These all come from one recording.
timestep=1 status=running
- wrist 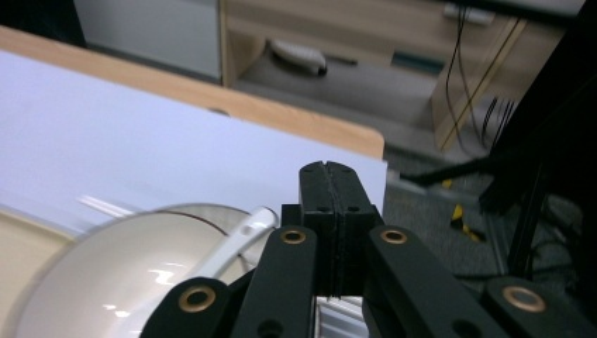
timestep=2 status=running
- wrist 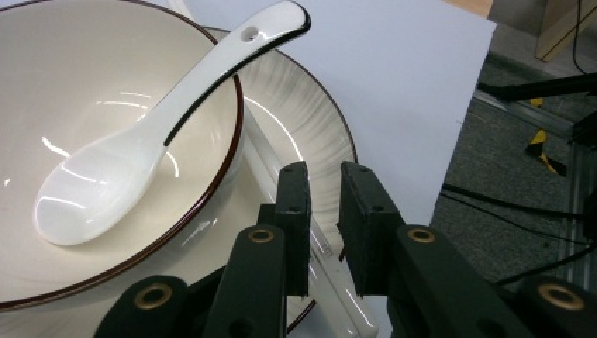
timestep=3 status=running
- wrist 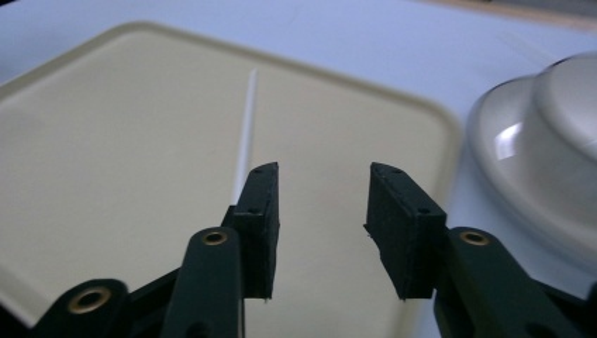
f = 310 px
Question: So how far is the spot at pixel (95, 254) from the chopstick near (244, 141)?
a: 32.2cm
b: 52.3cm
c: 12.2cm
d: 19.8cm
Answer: c

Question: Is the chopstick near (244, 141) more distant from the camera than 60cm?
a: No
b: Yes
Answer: a

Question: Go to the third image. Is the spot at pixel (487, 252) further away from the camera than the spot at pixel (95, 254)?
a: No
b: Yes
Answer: a

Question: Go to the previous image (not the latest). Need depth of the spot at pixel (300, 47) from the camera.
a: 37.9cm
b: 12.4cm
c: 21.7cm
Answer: c

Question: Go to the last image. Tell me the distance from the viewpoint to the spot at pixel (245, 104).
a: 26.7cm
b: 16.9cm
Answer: a

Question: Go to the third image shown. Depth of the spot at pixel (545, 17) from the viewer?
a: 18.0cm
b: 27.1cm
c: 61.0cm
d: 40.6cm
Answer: d

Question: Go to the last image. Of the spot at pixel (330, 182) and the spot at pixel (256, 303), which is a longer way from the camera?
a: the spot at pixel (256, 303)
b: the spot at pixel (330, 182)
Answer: b

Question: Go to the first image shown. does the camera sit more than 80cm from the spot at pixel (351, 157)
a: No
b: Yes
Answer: a

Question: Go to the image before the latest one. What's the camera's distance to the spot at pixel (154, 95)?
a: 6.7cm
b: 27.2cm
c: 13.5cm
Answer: c

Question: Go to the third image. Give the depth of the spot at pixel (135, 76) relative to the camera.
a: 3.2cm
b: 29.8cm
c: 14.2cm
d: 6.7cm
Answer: b

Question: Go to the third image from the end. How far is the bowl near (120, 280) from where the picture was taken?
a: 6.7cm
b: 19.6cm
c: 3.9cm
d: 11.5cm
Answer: b

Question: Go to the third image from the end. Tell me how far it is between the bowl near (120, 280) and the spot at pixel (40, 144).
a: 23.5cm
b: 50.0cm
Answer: a

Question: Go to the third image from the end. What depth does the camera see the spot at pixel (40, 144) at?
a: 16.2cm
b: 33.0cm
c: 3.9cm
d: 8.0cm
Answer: b

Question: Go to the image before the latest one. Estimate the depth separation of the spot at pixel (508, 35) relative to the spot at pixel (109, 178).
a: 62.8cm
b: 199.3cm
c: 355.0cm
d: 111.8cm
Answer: d

